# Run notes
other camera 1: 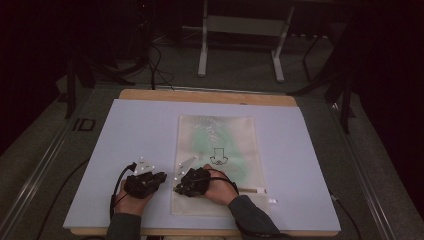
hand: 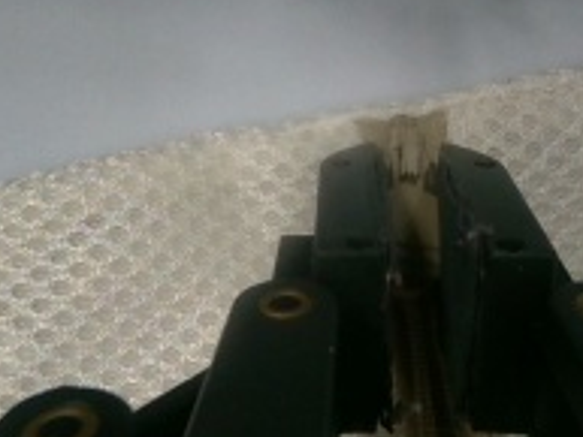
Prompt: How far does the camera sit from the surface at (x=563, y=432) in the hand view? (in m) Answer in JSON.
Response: {"answer_m": 0.067}

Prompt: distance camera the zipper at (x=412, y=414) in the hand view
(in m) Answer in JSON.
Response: {"answer_m": 0.089}

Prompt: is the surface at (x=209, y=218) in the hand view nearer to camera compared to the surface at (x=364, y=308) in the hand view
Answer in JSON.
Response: {"answer": false}

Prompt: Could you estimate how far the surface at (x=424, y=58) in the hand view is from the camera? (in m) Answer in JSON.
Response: {"answer_m": 0.123}

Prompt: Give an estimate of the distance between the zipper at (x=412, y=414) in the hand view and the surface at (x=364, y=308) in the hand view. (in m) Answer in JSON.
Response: {"answer_m": 0.023}

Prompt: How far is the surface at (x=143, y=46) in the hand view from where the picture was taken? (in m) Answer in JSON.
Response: {"answer_m": 0.131}

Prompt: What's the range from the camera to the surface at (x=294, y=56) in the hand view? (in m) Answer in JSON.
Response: {"answer_m": 0.127}

